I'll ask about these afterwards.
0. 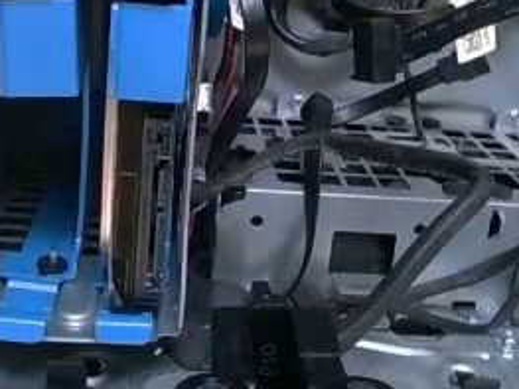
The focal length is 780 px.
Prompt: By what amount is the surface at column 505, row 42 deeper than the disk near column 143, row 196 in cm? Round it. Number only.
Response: 14

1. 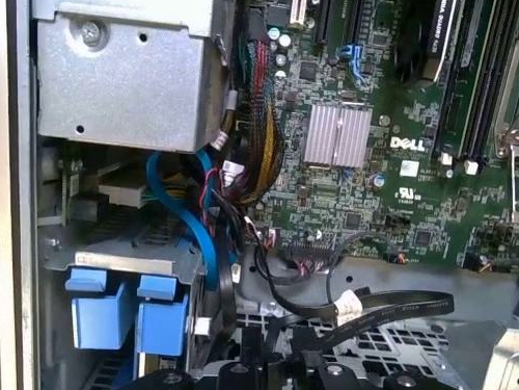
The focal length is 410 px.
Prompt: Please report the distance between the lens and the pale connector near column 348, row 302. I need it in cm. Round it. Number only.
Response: 21

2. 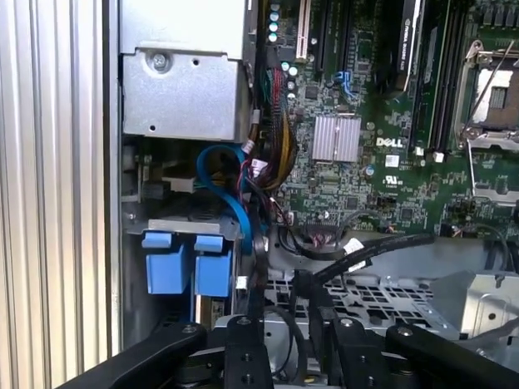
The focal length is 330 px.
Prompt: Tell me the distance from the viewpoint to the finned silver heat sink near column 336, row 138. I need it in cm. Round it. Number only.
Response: 31

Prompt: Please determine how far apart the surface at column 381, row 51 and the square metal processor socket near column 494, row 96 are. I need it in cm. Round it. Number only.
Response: 13

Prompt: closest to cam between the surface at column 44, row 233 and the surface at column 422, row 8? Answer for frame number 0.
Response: surface at column 44, row 233

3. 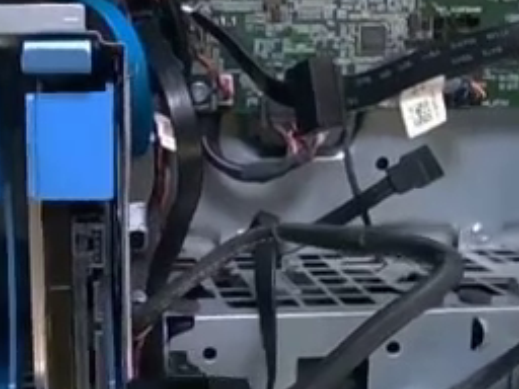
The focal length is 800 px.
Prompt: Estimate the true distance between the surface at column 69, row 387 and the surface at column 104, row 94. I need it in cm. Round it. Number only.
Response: 8

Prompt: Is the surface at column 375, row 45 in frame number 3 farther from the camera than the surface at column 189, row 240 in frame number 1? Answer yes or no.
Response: yes

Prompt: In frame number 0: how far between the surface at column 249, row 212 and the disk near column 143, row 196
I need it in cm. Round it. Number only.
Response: 7

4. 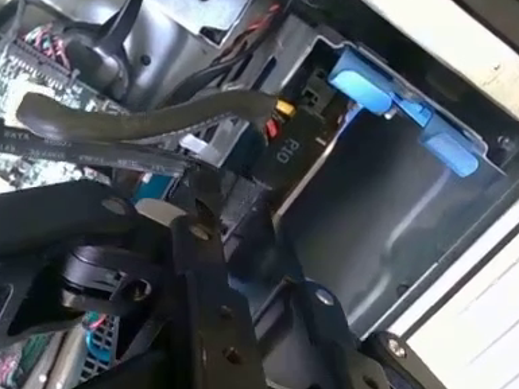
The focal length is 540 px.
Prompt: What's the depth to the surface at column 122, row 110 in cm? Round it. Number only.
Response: 28

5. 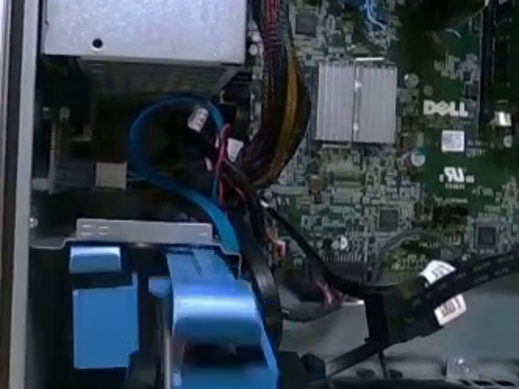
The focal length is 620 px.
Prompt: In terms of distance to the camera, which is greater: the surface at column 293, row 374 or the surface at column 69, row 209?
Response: surface at column 69, row 209

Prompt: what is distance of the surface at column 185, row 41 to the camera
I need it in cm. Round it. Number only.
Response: 19

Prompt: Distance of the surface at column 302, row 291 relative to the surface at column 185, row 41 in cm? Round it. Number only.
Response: 20

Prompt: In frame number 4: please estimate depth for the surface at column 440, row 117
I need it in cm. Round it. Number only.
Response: 15

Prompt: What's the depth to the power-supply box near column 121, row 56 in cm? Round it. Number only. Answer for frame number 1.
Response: 15

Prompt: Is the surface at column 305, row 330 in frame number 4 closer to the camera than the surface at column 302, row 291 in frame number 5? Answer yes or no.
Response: yes

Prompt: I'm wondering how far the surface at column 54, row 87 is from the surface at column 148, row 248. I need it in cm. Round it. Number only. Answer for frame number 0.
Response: 6

